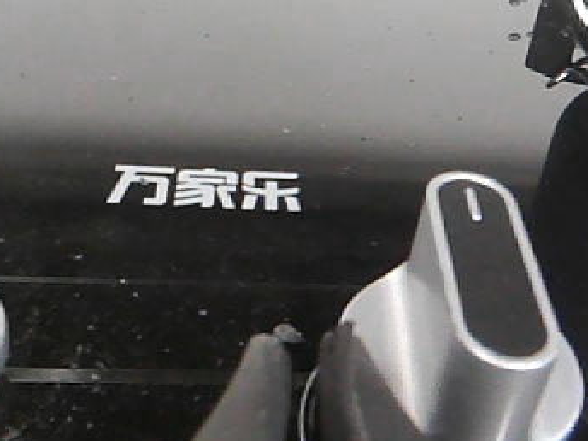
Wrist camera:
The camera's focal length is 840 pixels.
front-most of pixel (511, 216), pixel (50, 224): Pixel (511, 216)
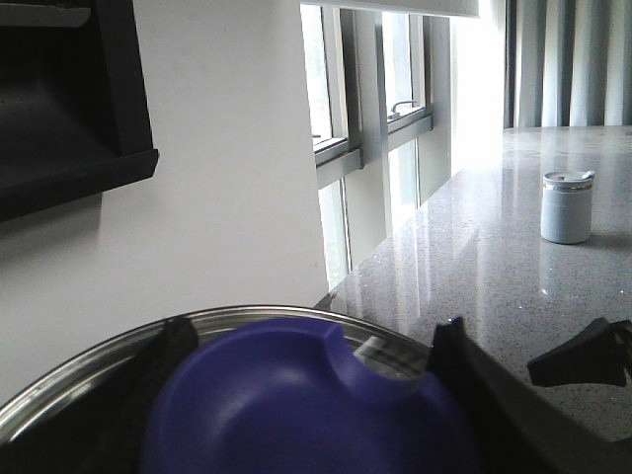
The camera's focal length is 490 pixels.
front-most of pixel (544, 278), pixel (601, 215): Pixel (544, 278)
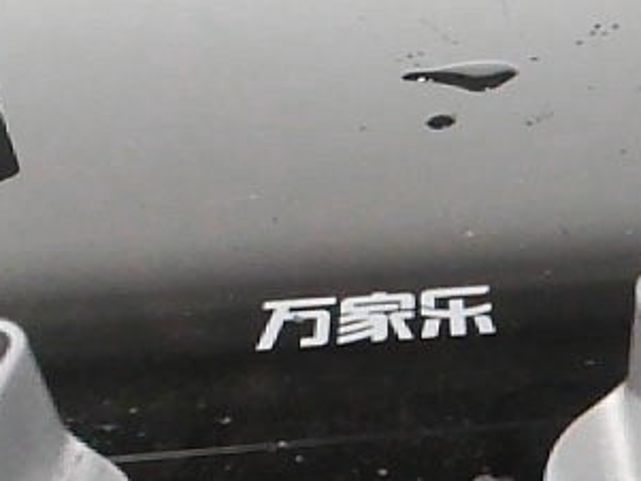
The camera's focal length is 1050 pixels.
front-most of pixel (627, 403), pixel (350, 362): Pixel (627, 403)
